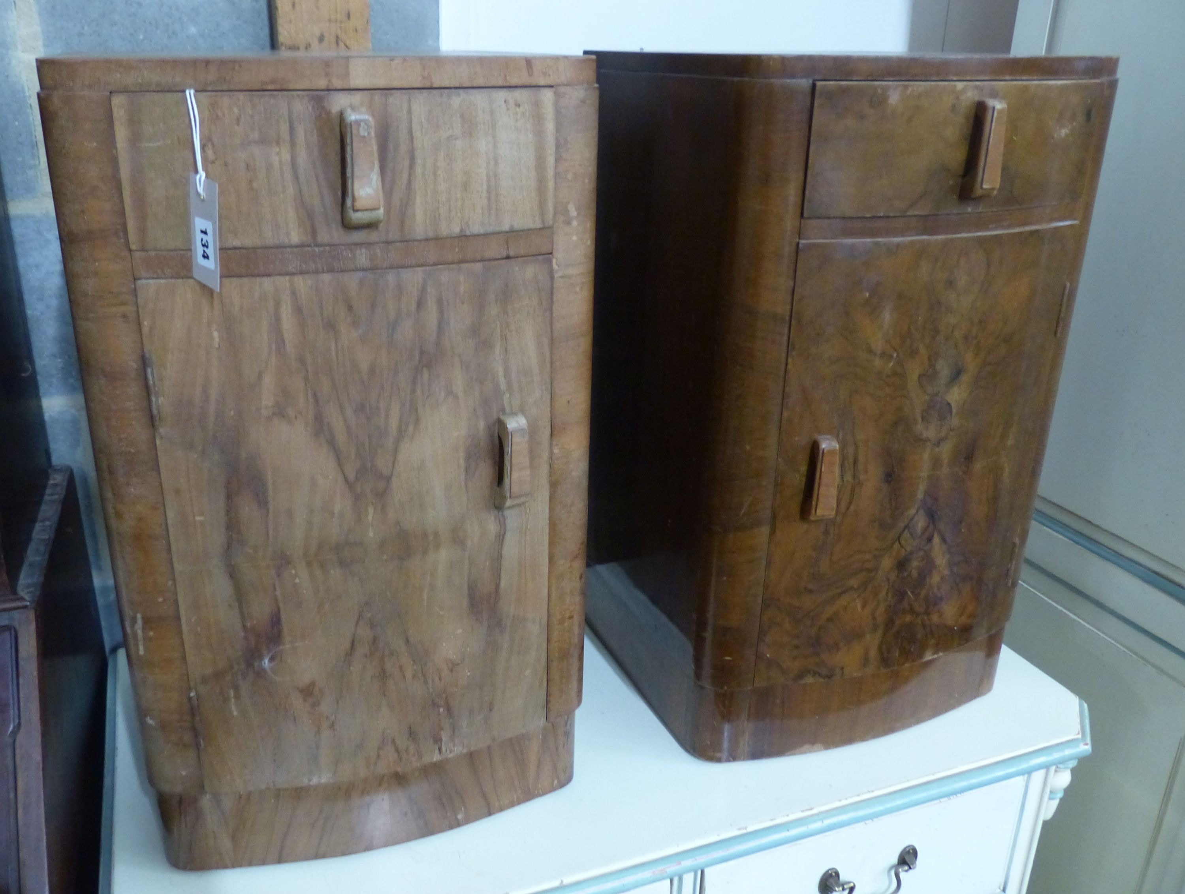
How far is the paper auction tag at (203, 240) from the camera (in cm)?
58.9
